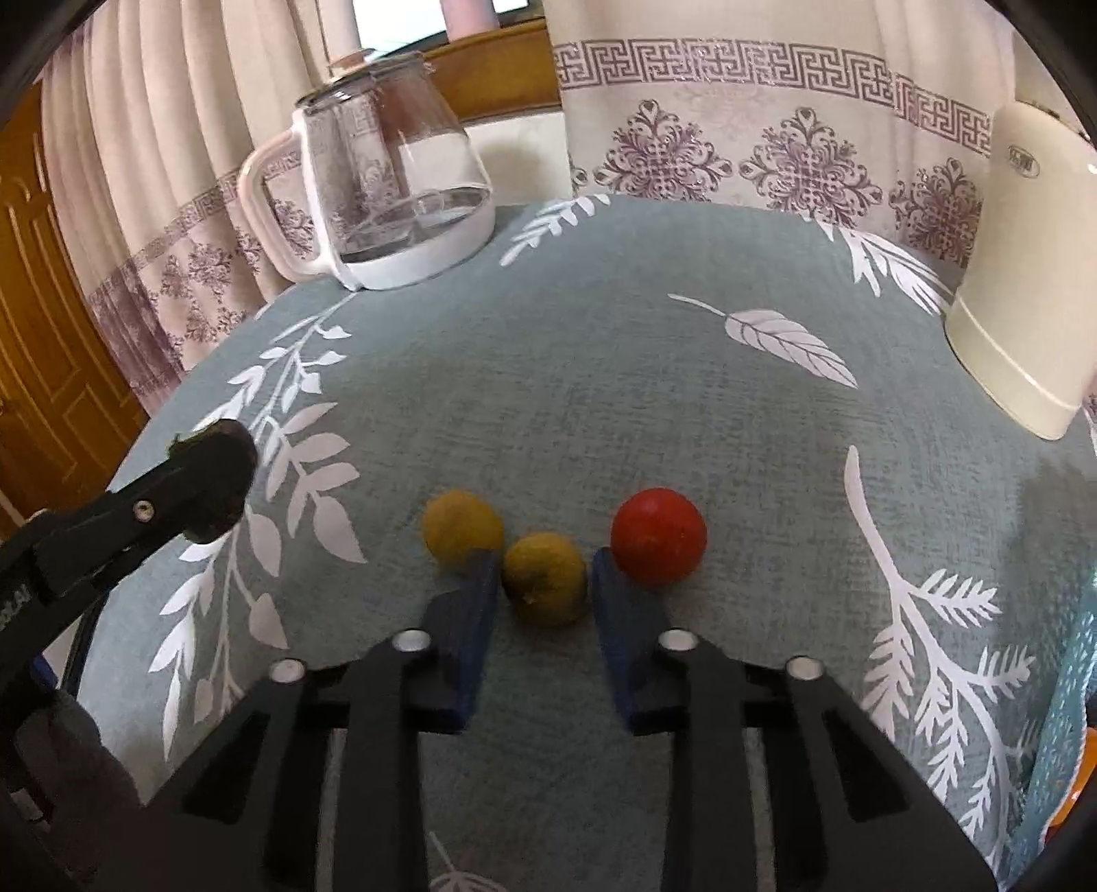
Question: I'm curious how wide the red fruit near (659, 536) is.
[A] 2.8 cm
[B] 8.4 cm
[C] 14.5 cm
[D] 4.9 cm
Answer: A

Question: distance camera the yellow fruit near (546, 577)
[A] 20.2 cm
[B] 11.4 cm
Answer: B

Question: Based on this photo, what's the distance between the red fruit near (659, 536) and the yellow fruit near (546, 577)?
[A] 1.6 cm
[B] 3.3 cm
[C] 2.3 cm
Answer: B

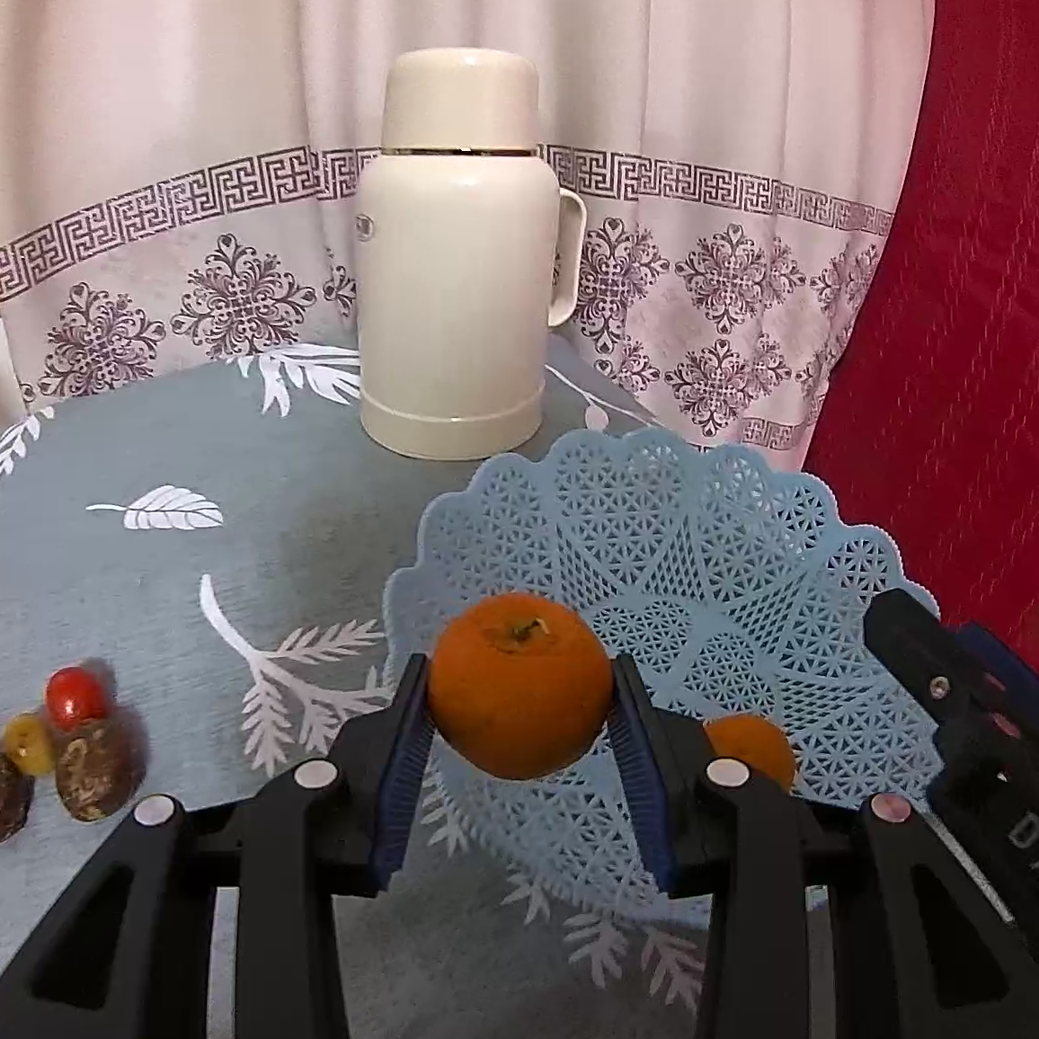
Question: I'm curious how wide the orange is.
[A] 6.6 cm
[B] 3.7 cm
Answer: B

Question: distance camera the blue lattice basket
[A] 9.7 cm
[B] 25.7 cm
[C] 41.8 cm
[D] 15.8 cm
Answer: B

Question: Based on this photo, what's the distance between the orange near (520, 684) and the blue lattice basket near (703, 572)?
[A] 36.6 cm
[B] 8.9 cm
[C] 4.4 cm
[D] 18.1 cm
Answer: D

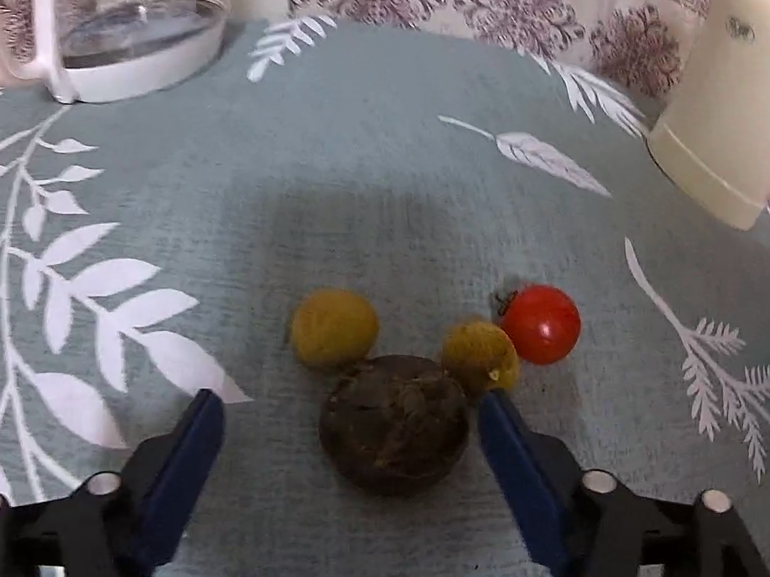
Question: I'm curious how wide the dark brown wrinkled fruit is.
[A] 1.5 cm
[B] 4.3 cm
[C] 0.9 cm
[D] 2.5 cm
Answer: B

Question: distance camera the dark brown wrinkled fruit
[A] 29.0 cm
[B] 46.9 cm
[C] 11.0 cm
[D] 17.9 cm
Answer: C

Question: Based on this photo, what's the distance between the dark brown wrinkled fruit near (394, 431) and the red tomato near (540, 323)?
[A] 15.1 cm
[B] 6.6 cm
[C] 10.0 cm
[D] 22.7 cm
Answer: B

